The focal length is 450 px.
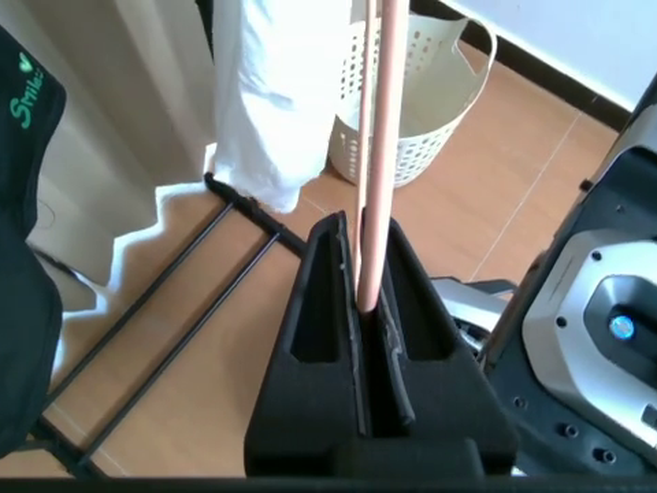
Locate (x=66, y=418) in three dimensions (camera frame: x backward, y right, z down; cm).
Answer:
(-110.7, -66.6, 43.6)

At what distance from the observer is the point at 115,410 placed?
1119 millimetres

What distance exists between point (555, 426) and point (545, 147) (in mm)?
1411

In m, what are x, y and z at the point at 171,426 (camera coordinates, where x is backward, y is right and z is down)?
(-1.114, -0.398, 0.456)

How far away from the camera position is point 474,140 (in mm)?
1505

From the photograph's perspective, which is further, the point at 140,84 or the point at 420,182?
the point at 420,182

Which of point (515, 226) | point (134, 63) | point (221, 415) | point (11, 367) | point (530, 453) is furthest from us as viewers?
point (515, 226)

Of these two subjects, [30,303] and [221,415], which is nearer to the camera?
[30,303]

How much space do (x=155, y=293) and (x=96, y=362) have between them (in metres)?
0.229

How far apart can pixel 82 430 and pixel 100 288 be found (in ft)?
1.210

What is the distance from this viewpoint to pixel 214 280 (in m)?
1.252

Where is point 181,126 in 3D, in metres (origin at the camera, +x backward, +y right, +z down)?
(-1.073, -0.359, -0.291)

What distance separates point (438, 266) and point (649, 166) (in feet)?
3.168

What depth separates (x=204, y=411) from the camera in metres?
1.131

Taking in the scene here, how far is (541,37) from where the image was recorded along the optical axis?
1485 millimetres

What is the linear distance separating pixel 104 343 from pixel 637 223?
1.193m

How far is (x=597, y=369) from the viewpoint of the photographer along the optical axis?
0.318 meters

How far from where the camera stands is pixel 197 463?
1.086 m

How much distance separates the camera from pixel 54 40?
2.439 ft

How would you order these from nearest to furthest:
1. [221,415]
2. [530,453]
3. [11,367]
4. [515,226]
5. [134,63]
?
1. [530,453]
2. [11,367]
3. [134,63]
4. [221,415]
5. [515,226]

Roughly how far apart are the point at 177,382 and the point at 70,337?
1.032 ft

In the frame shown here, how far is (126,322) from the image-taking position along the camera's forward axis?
3.910ft
